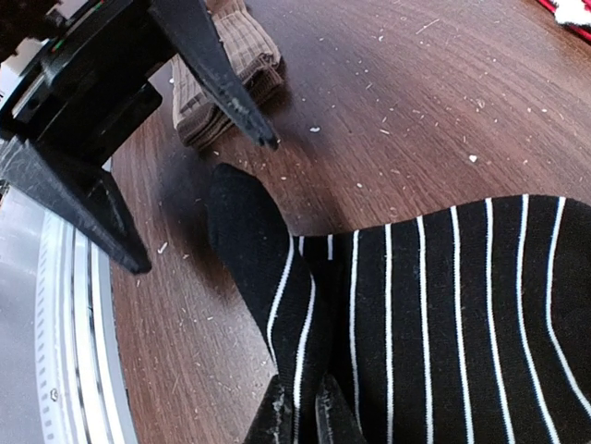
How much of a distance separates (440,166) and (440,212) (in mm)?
22

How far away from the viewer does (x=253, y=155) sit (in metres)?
0.155

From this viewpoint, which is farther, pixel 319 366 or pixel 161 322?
pixel 161 322

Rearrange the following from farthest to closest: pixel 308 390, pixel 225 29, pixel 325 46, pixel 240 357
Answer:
pixel 225 29
pixel 325 46
pixel 240 357
pixel 308 390

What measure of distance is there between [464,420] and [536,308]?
3.8cm

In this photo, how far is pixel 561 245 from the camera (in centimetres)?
7.2

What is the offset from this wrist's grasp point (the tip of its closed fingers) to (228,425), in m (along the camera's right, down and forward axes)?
(-0.030, 0.028, 0.012)

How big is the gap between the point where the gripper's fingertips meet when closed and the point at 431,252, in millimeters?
60

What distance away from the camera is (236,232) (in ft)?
0.324

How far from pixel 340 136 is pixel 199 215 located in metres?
0.080

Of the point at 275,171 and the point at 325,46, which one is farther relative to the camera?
the point at 325,46

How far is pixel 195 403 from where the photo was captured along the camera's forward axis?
115 millimetres

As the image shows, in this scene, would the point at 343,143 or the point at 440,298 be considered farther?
the point at 343,143

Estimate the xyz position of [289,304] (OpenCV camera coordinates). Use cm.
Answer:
(-0.3, 2.3, 8.4)

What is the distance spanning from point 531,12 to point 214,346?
0.762ft

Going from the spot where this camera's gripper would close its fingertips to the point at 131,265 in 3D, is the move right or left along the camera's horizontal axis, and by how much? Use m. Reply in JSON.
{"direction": "left", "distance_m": 0.065}

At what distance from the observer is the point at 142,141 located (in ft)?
0.727

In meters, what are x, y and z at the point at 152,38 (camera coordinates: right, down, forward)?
(-0.066, -0.081, 0.113)

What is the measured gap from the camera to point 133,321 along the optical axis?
0.494ft

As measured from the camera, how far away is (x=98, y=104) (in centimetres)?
12.0

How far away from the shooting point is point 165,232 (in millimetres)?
164

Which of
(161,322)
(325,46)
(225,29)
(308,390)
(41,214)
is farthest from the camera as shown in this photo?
(41,214)

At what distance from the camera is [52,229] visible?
256 millimetres

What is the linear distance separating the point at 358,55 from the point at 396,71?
0.028m

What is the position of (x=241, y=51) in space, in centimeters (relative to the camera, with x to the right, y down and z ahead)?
(-4.0, -11.6, 19.3)

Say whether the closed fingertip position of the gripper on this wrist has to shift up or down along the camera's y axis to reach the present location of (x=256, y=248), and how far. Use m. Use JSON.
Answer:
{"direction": "up", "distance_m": 0.046}

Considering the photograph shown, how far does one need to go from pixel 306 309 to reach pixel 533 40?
161mm
